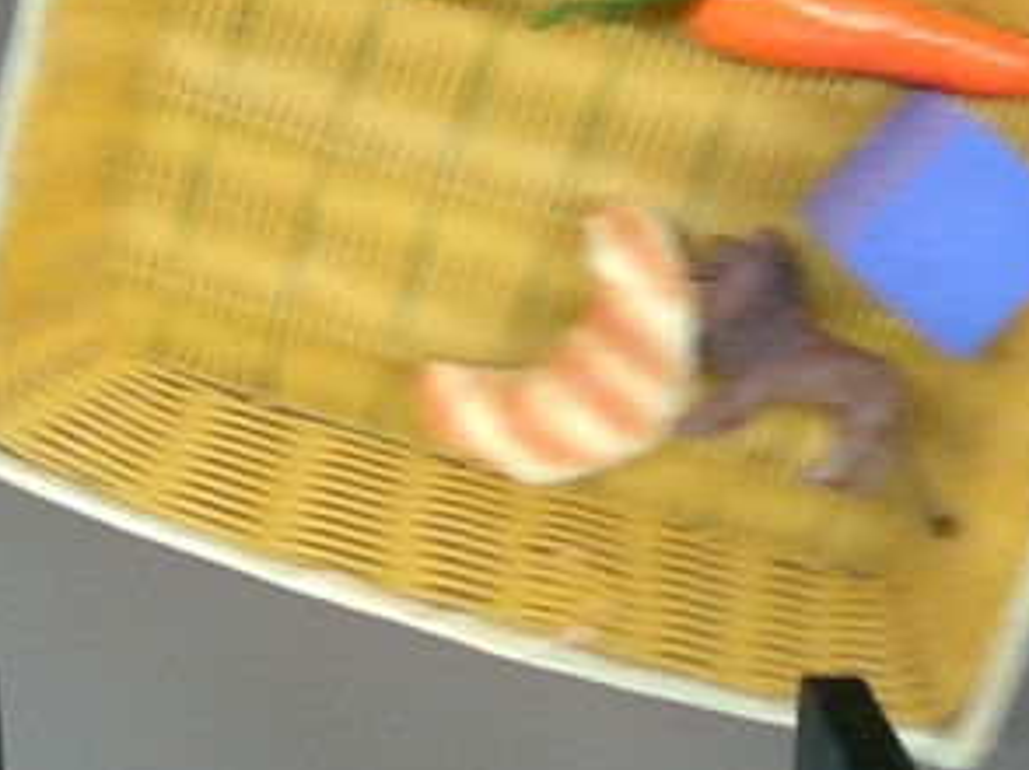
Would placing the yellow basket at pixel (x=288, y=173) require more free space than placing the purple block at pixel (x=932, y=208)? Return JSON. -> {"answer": "yes"}
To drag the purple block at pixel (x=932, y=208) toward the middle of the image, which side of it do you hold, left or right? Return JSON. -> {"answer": "left"}
